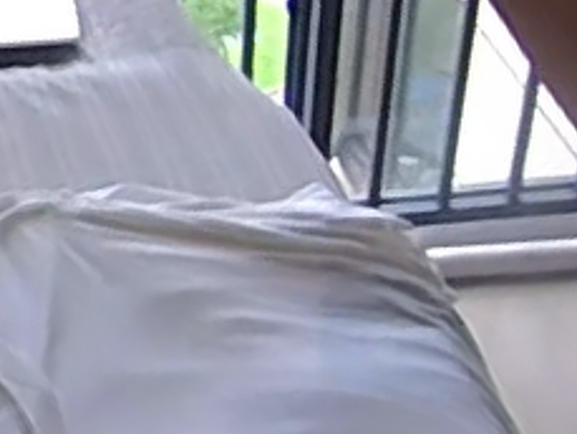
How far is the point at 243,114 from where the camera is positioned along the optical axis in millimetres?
1120

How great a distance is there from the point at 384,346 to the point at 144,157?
0.947 ft

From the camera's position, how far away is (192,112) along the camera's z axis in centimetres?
112.4

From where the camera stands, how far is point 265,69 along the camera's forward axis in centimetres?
243.0

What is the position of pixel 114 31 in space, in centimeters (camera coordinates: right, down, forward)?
(-15.5, -16.5, 123.9)

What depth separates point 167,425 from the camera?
78.8 centimetres

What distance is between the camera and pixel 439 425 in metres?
0.82

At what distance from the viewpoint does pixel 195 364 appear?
829mm

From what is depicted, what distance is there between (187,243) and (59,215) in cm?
8.7

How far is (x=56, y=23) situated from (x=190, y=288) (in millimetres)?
471

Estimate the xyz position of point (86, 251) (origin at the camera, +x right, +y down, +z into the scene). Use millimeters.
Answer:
(-127, 22, 885)

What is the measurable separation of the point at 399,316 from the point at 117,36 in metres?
0.44

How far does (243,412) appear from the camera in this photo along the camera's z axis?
0.80 meters

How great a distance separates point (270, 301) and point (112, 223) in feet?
0.38

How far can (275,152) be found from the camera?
109.7 cm

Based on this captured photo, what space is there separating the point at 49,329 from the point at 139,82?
387 millimetres

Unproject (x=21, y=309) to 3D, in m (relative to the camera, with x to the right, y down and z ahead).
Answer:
(-0.160, 0.055, 0.837)

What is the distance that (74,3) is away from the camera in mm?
1290
